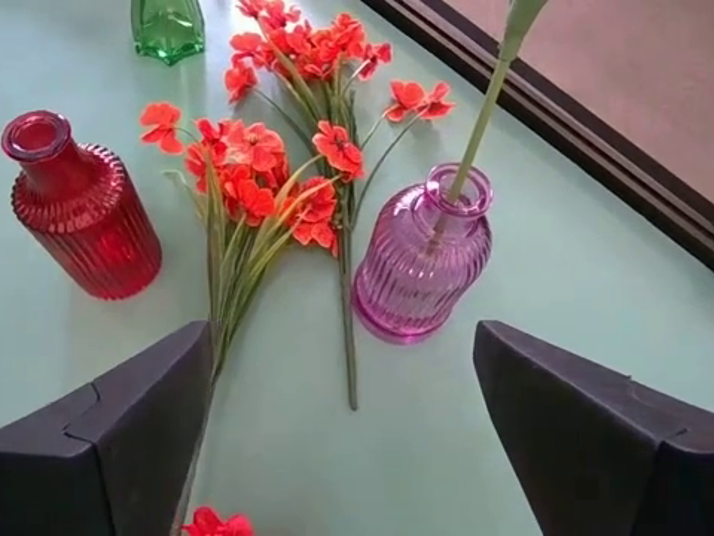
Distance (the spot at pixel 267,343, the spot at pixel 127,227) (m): 0.111
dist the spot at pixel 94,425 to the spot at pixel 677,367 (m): 0.374
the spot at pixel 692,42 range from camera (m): 1.898
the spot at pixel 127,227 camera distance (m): 0.256
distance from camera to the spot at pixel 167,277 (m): 0.315
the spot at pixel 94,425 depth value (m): 0.059
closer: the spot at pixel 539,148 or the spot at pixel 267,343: spot at pixel 267,343
